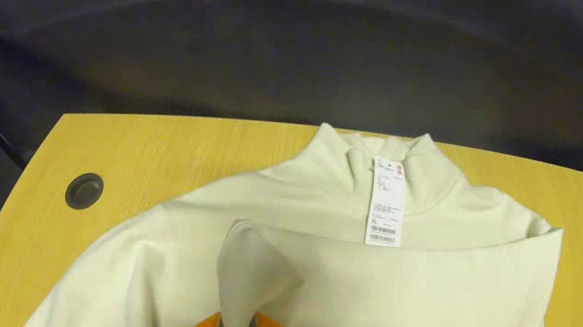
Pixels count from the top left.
1. Is pixel x=75, y=270 nearer the camera than the light wooden table seen at x=127, y=153, or is it the reverse?
Comparing pixel x=75, y=270 and the light wooden table seen at x=127, y=153, the smaller distance from the camera belongs to pixel x=75, y=270.
2. Say whether the white tag seen at x=385, y=201 is located less than 10 centimetres from the camera that shot this.
no
3. need distance the white tag seen at x=385, y=201 to the cream garment seen at x=381, y=285
Roughly is fine.
In the real scene, the white tag seen at x=385, y=201 and the cream garment seen at x=381, y=285 are separated by 11 centimetres, point to point.
4. From the camera, how far is pixel x=15, y=66? Roughly is fine.
Along the camera's viewing axis, pixel x=15, y=66 is 30 centimetres out.
5. nearer the camera? pixel x=276, y=100 or the cream garment seen at x=381, y=285
Of pixel x=276, y=100 and the cream garment seen at x=381, y=285, the camera is closer to the cream garment seen at x=381, y=285.
